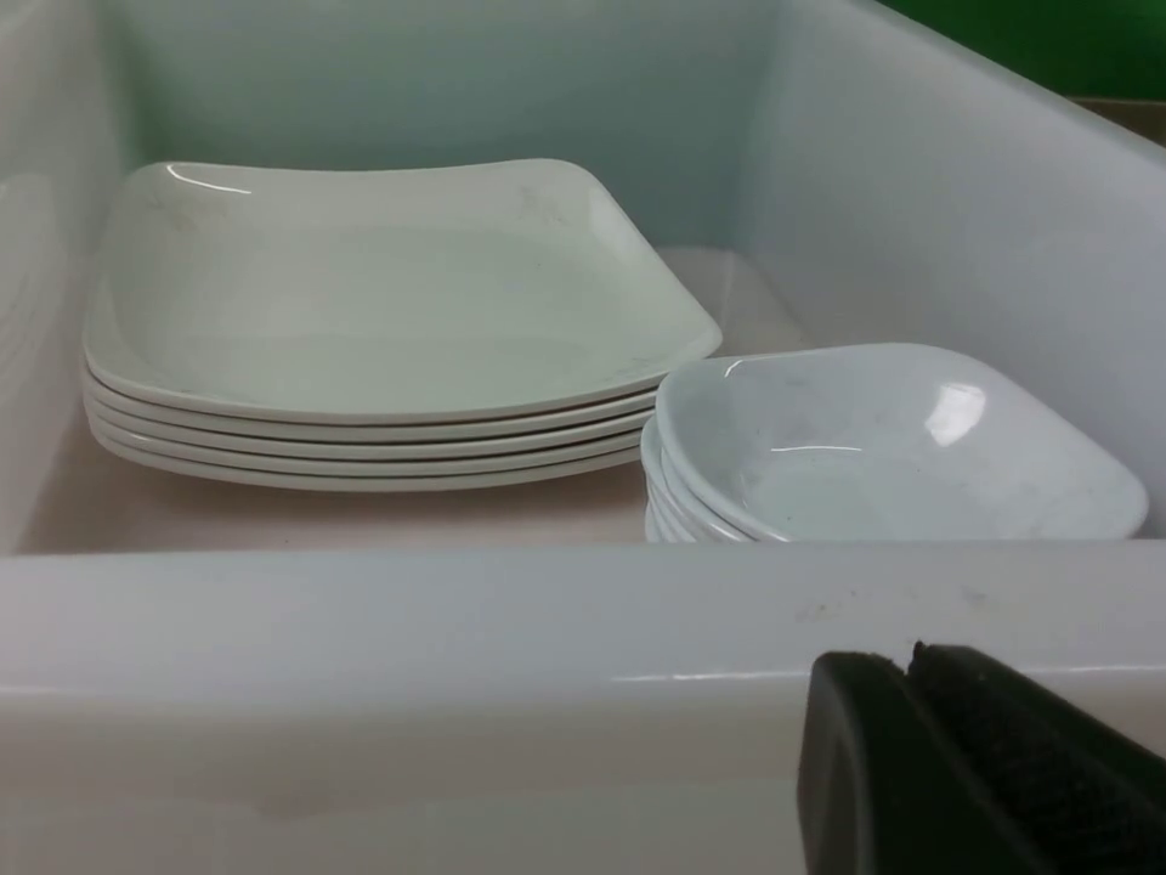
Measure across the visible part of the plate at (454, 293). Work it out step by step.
True size ≈ 22.3 cm
Opposite edges: (93, 295), (686, 290)
Size in pixels = √((686 - 93)² + (295 - 290)²) = 593 px
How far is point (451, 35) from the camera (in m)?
0.523
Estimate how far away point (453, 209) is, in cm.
51.8
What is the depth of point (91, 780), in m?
0.130
